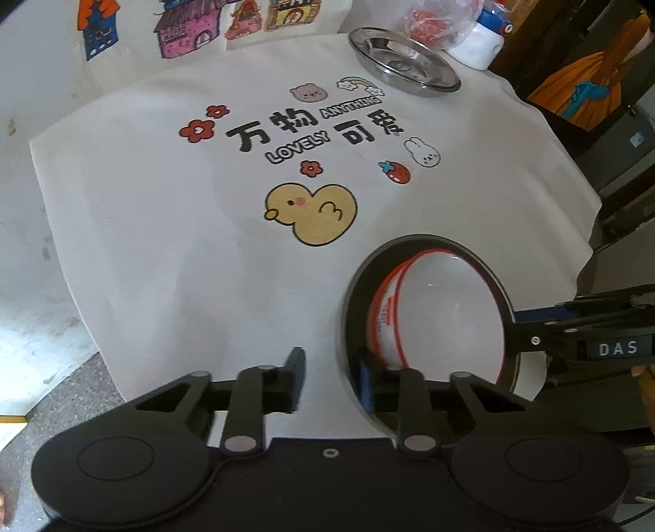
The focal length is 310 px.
In this image, the point at 484,175 is behind the point at 132,355 by roughly 0.15 m.
In this image, the depth of the point at 271,56 is roughly 0.29 m.
Of the point at 313,123 and the point at 528,109, the one in front from the camera's view is the point at 313,123.
The distance between the lens and the point at 139,371 is 0.15 m.
The distance separating the point at 132,355 and the point at 484,175 is roughly 0.37 m.
